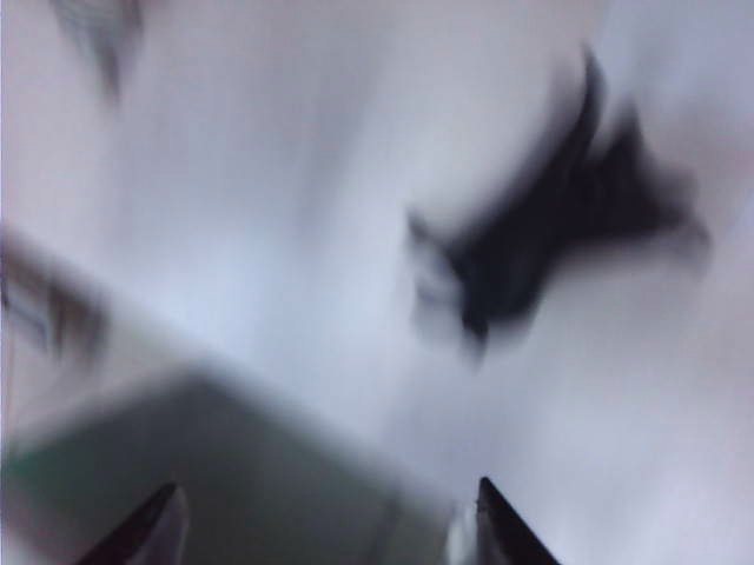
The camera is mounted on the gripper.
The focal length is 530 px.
Input: Relative to the hand, does the black animal near (587, 197) fall on the left or right? Tell me briefly.
Output: Right, as far as I can tell.
Input: What forward advance puts the fingertips level with the black animal near (587, 197)? Tell me briefly.
Output: Estimated 51 mm.
